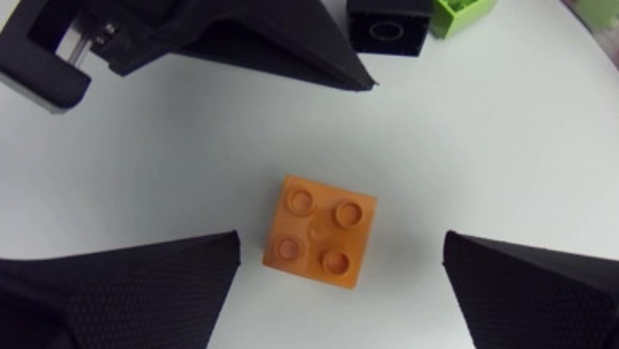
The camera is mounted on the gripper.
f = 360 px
Looking through the camera, the orange square four-stud brick at (318, 231) is about 0.116 m away.
The camera sees the spot at pixel (147, 69) at a depth of 0.155 m.
The distance of the spot at pixel (248, 235) from the spot at pixel (47, 141) is about 0.123 m.
From the lens, the spot at pixel (248, 235) is about 0.136 m away.
